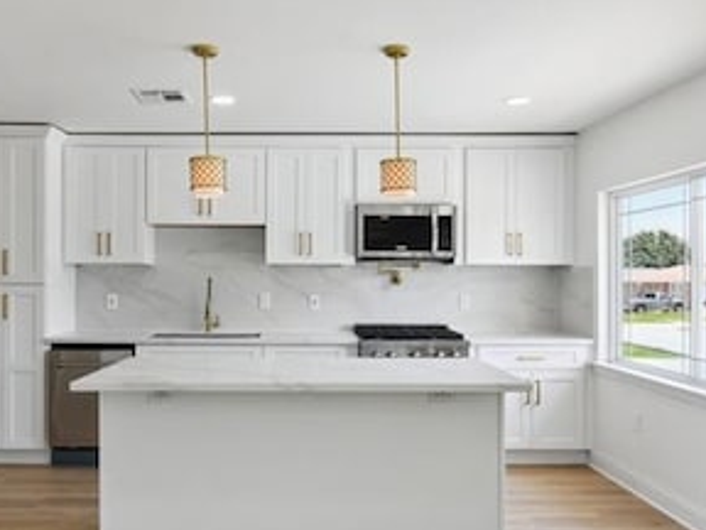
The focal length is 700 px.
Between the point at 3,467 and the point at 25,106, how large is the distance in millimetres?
2367

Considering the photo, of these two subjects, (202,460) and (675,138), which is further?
(675,138)

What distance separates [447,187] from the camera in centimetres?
512

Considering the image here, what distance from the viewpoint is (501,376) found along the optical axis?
9.73 feet

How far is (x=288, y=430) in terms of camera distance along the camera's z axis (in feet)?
9.68

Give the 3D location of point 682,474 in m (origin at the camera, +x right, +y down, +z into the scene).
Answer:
(1.69, 1.09, 3.74)

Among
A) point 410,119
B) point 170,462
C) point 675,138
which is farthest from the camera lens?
point 410,119

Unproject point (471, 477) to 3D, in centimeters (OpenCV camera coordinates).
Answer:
(50, 90, 300)

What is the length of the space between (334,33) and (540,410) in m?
3.01

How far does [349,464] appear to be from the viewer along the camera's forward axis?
2.96 meters

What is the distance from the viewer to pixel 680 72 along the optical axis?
3.65 m

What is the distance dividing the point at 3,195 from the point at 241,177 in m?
1.62

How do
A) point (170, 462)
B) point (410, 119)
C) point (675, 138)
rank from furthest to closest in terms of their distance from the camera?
point (410, 119) > point (675, 138) > point (170, 462)

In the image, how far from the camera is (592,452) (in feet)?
15.9

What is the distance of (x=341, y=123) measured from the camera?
4752 mm

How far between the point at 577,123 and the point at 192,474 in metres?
3.46

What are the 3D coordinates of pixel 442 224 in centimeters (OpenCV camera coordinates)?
(61, -28, 502)

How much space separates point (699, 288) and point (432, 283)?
2.01 meters

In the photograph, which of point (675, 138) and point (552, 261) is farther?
point (552, 261)

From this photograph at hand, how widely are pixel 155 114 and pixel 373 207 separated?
5.37 ft

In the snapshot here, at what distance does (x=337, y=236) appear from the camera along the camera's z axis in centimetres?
507

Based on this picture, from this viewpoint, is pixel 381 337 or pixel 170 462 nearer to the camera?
pixel 170 462

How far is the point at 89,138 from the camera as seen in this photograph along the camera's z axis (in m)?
4.90
